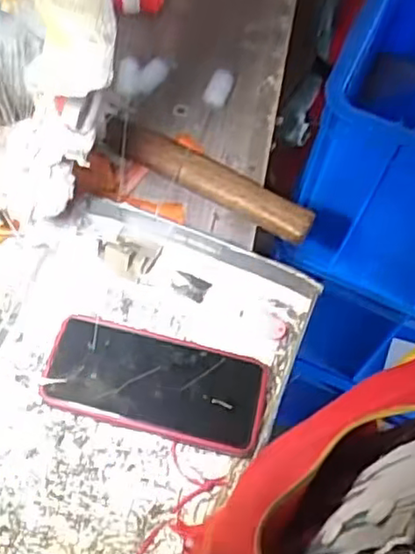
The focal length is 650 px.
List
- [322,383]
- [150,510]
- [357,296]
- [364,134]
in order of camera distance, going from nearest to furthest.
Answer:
1. [150,510]
2. [364,134]
3. [357,296]
4. [322,383]

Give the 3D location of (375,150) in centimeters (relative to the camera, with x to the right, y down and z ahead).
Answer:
(15.4, -11.3, 64.6)

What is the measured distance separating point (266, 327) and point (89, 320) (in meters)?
0.141

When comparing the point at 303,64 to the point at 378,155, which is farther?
the point at 303,64

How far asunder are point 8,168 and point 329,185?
38.8cm

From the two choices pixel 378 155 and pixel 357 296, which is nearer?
pixel 378 155

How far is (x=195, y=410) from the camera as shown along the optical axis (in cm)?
46.5

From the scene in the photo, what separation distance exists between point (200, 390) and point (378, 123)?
0.306 meters

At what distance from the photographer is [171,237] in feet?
1.766

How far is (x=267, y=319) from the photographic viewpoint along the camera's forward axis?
20.84 inches

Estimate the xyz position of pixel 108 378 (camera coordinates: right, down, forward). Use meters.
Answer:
(-0.073, 0.075, 0.467)

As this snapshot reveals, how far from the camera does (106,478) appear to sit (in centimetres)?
44.0

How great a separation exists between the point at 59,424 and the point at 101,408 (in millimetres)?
33

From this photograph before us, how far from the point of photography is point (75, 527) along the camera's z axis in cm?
41.7

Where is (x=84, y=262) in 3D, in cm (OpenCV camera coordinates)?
(-10.0, -1.1, 52.7)

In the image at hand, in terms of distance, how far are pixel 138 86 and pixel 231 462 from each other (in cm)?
36.2

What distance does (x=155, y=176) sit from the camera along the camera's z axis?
58.5cm

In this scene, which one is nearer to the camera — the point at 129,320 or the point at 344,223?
the point at 129,320

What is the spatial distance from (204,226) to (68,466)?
0.250 meters

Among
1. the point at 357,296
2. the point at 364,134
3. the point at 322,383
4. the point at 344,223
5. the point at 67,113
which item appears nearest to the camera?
the point at 67,113

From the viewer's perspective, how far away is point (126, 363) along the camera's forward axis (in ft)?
1.558

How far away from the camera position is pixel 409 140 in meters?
0.631

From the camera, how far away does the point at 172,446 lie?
45.7 cm
